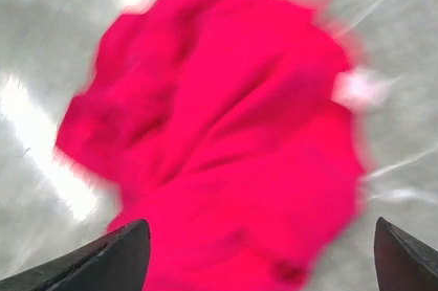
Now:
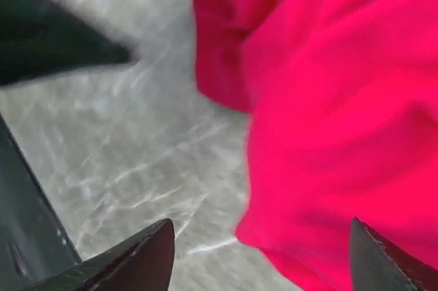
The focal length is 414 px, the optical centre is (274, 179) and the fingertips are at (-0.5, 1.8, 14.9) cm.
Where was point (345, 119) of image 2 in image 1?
[200, 228]
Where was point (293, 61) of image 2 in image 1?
[172, 186]
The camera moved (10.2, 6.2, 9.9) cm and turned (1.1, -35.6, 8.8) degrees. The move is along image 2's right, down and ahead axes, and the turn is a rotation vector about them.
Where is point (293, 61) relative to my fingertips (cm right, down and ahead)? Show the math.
Match in image 1: (172, 186)
Lens distortion: small
With the camera's turn undone = (172, 186) rotated by (-1.1, 35.6, -8.8) degrees = (441, 190)
Shift in x = 441 - 293 = 148 px
Pixels from centre = 441 - 274 = 167 px
Depth = (focal length × move right - pixels from centre × move ahead) / shift = (414 × 10.2 - 167 × 9.9) / 148 = (4222.8 - 1653.3) / 148 = 2569.5 / 148 = 17.4 cm
Right of the camera = (x - centre x) × depth / focal length = (293 - 274) × 17.4 / 414 = 0.8 cm
Down from the camera = (y - centre y) × depth / focal length = (61 - 179) × 17.4 / 414 = -5.0 cm
Offset = (right, down, depth) - fingertips = (0.8, -5.0, 17.4) - (-0.5, 1.8, 14.9) = (1.3, -6.8, 2.5) cm
Is that point where the fingertips would close? no
